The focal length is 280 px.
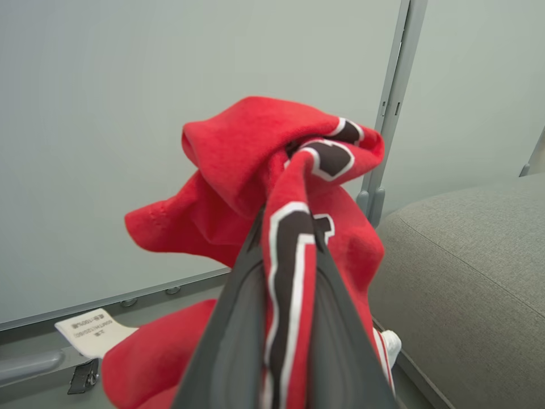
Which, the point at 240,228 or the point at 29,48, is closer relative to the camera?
the point at 240,228

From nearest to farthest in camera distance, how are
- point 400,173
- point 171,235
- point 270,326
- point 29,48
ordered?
1. point 270,326
2. point 171,235
3. point 29,48
4. point 400,173

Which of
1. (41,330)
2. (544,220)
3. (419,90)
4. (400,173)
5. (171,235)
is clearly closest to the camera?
(171,235)

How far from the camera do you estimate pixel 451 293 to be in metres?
0.417

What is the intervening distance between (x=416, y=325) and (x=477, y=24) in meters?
0.796

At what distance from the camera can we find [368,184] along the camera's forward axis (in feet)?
2.691

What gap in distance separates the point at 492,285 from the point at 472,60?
0.704 metres

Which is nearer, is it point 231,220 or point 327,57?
point 231,220

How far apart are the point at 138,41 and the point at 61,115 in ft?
0.559

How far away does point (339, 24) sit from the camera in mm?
558

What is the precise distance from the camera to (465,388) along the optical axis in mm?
402

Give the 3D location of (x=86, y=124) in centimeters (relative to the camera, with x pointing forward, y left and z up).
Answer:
(45.0, 30.5, 13.2)

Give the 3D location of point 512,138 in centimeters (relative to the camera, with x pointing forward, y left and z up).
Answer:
(105.4, -95.7, 26.1)

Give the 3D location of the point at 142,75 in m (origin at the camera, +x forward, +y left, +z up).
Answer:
(0.451, 0.215, 0.214)

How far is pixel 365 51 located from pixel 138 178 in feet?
1.841

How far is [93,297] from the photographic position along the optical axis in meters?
0.602

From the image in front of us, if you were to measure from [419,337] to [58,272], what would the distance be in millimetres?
680

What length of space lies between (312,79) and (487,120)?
0.741m

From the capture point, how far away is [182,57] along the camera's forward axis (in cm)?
46.4

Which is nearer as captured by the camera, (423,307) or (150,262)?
(423,307)

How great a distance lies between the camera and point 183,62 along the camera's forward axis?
1.539ft

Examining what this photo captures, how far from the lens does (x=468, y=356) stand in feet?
1.289

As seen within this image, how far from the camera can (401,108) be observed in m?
0.737
